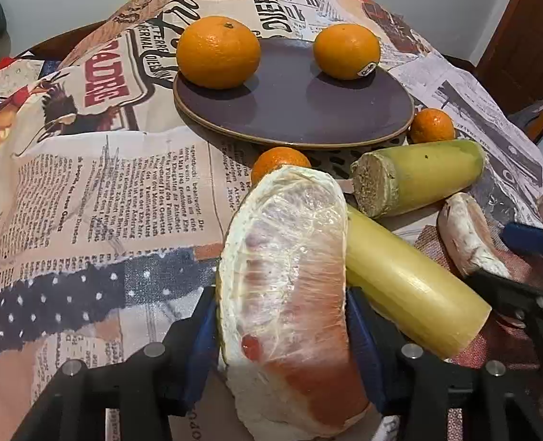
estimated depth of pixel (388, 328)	84 millimetres.
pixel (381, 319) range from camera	90 millimetres.
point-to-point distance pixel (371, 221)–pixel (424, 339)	60 millimetres.
